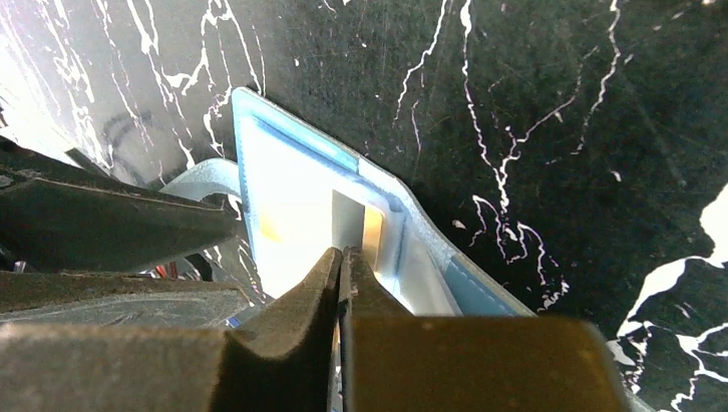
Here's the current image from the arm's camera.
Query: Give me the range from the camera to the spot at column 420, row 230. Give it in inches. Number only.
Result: 4.9
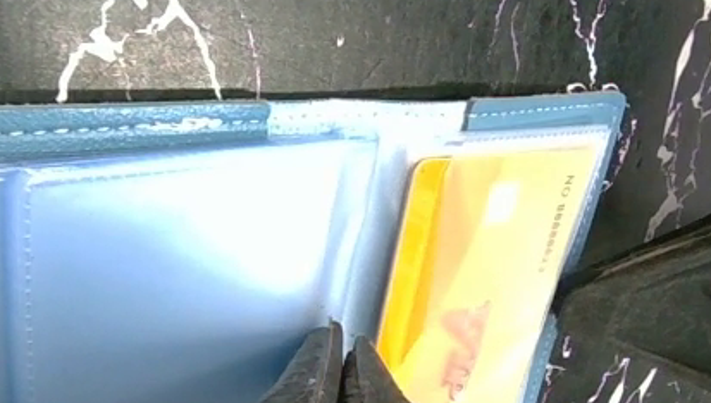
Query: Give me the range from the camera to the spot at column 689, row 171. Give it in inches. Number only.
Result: 8.7
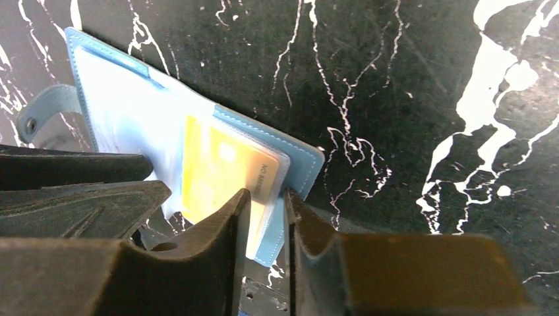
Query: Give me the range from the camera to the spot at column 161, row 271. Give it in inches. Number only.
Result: 1.7
